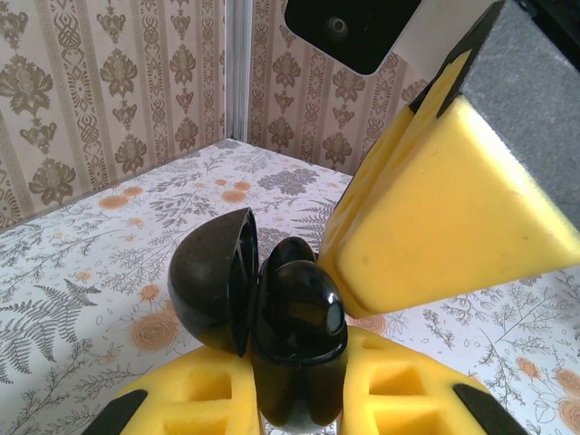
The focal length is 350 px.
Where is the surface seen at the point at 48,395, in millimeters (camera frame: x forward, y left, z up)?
(281, 197, -143)

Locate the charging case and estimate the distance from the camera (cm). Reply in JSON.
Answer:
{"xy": [298, 340], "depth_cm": 7.0}

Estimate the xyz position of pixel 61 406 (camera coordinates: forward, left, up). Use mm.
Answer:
(275, 182, -148)

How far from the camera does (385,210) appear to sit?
0.063 meters

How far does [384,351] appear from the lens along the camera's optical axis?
0.077 metres

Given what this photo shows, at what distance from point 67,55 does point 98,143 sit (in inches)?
5.29

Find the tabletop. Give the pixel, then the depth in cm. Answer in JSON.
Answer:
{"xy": [81, 273], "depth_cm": 40.0}

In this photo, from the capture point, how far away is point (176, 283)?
2.81 inches

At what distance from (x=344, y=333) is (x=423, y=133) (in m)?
0.042

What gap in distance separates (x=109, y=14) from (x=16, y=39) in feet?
0.450

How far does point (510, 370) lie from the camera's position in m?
0.348

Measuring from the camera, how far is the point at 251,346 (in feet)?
0.243

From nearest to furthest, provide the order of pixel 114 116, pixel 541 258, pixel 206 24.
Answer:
pixel 541 258
pixel 114 116
pixel 206 24

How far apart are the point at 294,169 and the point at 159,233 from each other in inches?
12.35

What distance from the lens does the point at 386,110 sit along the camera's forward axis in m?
0.679

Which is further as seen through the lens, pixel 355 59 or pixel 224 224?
pixel 355 59

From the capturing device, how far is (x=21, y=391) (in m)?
0.282

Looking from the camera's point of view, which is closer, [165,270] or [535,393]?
[535,393]

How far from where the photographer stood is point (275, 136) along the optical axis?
0.831 meters
